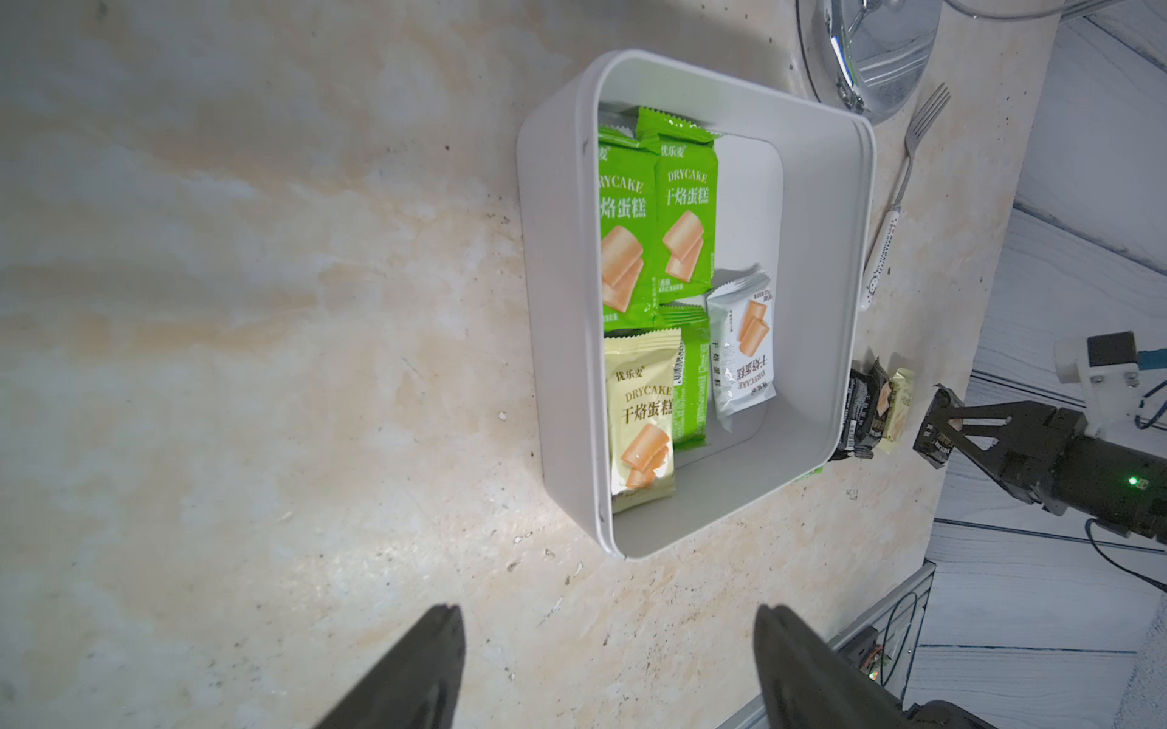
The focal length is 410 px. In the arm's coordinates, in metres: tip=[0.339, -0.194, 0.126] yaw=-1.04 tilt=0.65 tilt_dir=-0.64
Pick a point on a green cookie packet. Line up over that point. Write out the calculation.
Green cookie packet: at (674, 138)
Going straight down, the gripper lands at: (452, 450)
Gap right in the image ≈ 0.100 m
Gap up in the image ≈ 0.128 m
Image right, in the arm's axes = (cos(yaw), sin(yaw)) = (cos(-1.04), sin(-1.04)) = (0.506, -0.862)
Image up, in the arm's axes = (-sin(yaw), cos(yaw)) = (0.862, 0.506)
Move = gap right × image right + gap up × image up = 0.100 × (0.506, -0.862) + 0.128 × (0.862, 0.506) = (0.161, -0.021) m
New position = tip + move = (0.339, -0.194) + (0.161, -0.021) = (0.500, -0.215) m
Distance to move = √(0.161² + (-0.021)²) = 0.162 m
Lined up to begin with (within 0.02 m)? 0.162 ≥ 0.02, so no
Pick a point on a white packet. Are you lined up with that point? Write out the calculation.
White packet: at (739, 302)
Going straight down, the gripper lands at: (452, 450)
Gap right in the image ≈ 0.162 m
Gap up in the image ≈ 0.056 m
Image right, in the arm's axes = (cos(yaw), sin(yaw)) = (cos(-1.04), sin(-1.04)) = (0.506, -0.862)
Image up, in the arm's axes = (-sin(yaw), cos(yaw)) = (0.862, 0.506)
Move = gap right × image right + gap up × image up = 0.162 × (0.506, -0.862) + 0.056 × (0.862, 0.506) = (0.130, -0.111) m
New position = tip + move = (0.339, -0.194) + (0.130, -0.111) = (0.469, -0.305) m
Distance to move = √(0.130² + (-0.111)²) = 0.171 m
Lined up (within 0.02 m)? 0.171 ≥ 0.02, so no
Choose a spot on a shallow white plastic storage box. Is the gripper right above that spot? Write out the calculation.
Shallow white plastic storage box: at (796, 150)
Going straight down, the gripper lands at: (452, 450)
Gap right in the image ≈ 0.195 m
Gap up in the image ≈ 0.136 m
Image right, in the arm's axes = (cos(yaw), sin(yaw)) = (cos(-1.04), sin(-1.04)) = (0.506, -0.862)
Image up, in the arm's axes = (-sin(yaw), cos(yaw)) = (0.862, 0.506)
Move = gap right × image right + gap up × image up = 0.195 × (0.506, -0.862) + 0.136 × (0.862, 0.506) = (0.216, -0.099) m
New position = tip + move = (0.339, -0.194) + (0.216, -0.099) = (0.555, -0.293) m
Distance to move = √(0.216² + (-0.099)²) = 0.238 m
Lined up (within 0.02 m)? 0.238 ≥ 0.02, so no
